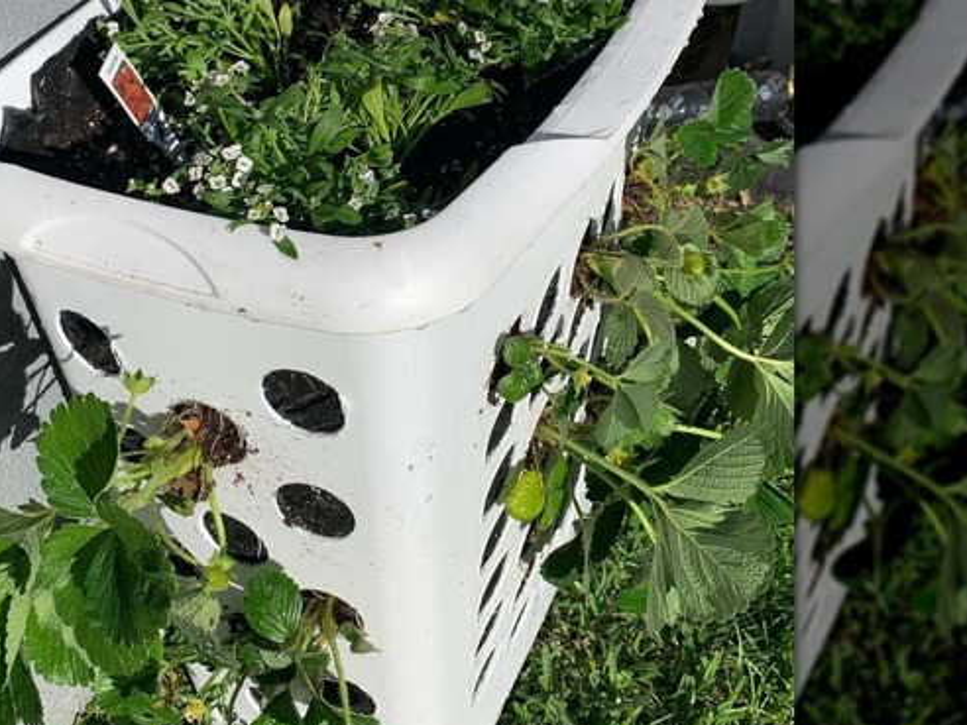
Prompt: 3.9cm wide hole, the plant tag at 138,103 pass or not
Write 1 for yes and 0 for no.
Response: 1

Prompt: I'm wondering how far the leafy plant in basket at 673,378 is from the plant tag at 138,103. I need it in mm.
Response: It comes to 459mm.

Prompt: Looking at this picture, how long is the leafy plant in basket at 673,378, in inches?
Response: I'd guess 16.0in.

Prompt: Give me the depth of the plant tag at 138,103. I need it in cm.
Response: About 121.4cm from the camera.

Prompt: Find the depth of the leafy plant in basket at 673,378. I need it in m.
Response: That's 1.387m.

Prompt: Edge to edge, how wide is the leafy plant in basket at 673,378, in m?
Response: 0.216m, roughly.

